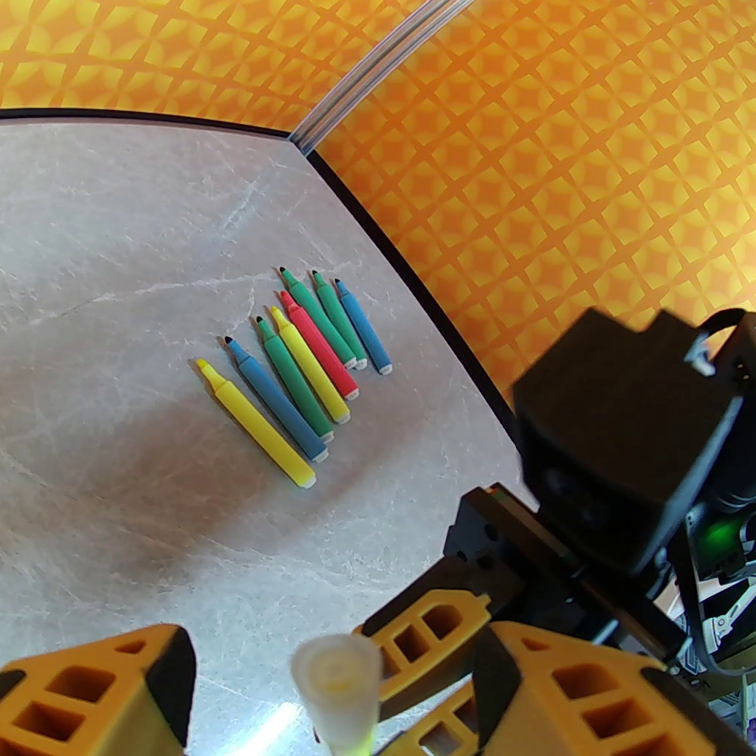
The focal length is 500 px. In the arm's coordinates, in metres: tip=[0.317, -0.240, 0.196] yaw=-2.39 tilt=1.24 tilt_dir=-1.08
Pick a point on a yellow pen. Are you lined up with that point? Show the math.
Yellow pen: at (230, 397)
Going straight down, the gripper lands at: (82, 669)
Offset right in the picture ~ 0.069 m
Offset up in the picture ~ 0.203 m
Picture right, in the arm's axes = (cos(yaw), sin(yaw)) = (cos(-2.39), sin(-2.39)) = (-0.731, -0.683)
Picture up, in the arm's axes = (-sin(yaw), cos(yaw)) = (0.683, -0.731)
Move = offset right * picture right + offset up * picture up = 0.069 * (-0.731, -0.683) + 0.203 * (0.683, -0.731) = (0.088, -0.196) m
Goal = tip + move = (0.317, -0.240) + (0.088, -0.196) = (0.405, -0.436) m
Distance to move = sqrt(0.088**2 + (-0.196)**2) = 0.215 m
Lined up (within 0.02 m)? 0.215 >= 0.02, so no
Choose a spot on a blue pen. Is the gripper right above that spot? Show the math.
Blue pen: at (256, 376)
Going straight down, the gripper lands at: (82, 669)
Offset right in the picture ~ 0.089 m
Offset up in the picture ~ 0.233 m
Picture right, in the arm's axes = (cos(yaw), sin(yaw)) = (cos(-2.39), sin(-2.39)) = (-0.731, -0.683)
Picture up, in the arm's axes = (-sin(yaw), cos(yaw)) = (0.683, -0.731)
Move = offset right * picture right + offset up * picture up = 0.089 * (-0.731, -0.683) + 0.233 * (0.683, -0.731) = (0.094, -0.231) m
Goal = tip + move = (0.317, -0.240) + (0.094, -0.231) = (0.411, -0.471) m
Distance to move = sqrt(0.094**2 + (-0.231)**2) = 0.249 m
Lined up (within 0.02 m)? 0.249 >= 0.02, so no
